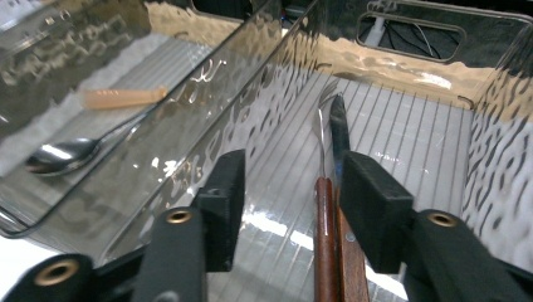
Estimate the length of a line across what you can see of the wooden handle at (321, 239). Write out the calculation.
Physical span ≈ 1.2 cm
Endpoints: (314, 239), (335, 239)
Span in pixels = 335 - 314 = 21 px
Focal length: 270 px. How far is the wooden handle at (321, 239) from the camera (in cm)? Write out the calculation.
Distance from the camera = focal length · physical span / span in pixels = 270 · 1.2 / 21 = 15.4 cm
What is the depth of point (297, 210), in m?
0.196
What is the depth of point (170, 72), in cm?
29.9
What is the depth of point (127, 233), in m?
0.115
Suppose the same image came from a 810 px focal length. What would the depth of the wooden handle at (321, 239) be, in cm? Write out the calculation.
Distance from the camera = focal length · physical span / span in pixels = 810 · 1.2 / 21 = 46.3 cm
